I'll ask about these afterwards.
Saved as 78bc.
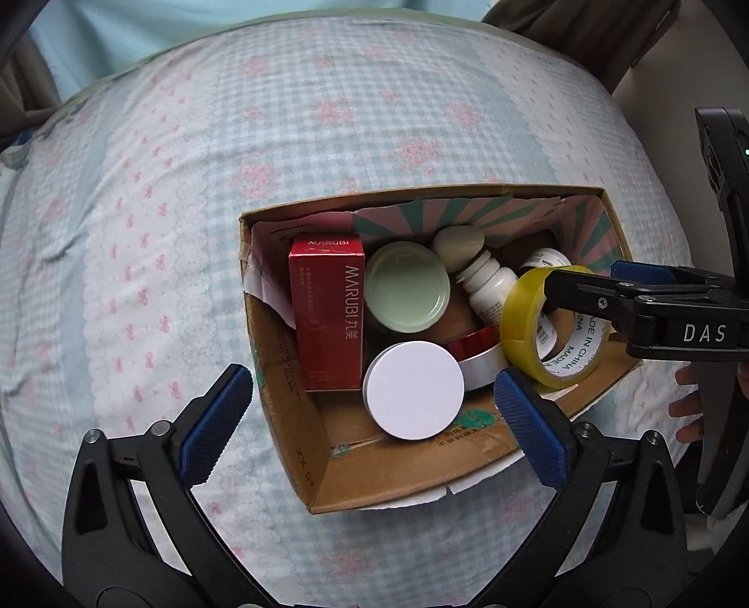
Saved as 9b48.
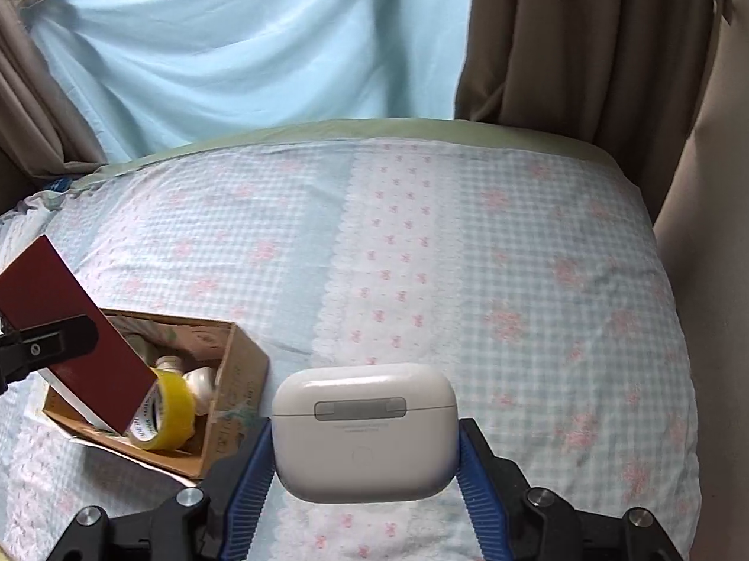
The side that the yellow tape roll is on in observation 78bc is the right.
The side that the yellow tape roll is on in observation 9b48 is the left.
